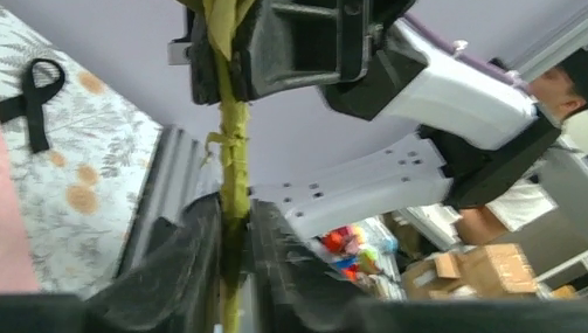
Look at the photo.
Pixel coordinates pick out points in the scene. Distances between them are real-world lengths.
Between the point at x=542, y=243 and the point at x=320, y=276, the distance is 4.362 m.
The camera sees the point at x=542, y=243 at a depth of 3.994 m.
Between the point at x=297, y=60 and the point at x=560, y=74, the greater distance from the camera belongs to the point at x=560, y=74.
Of the two, the point at x=401, y=109 and the point at x=186, y=317, the one nearest the camera is the point at x=186, y=317.
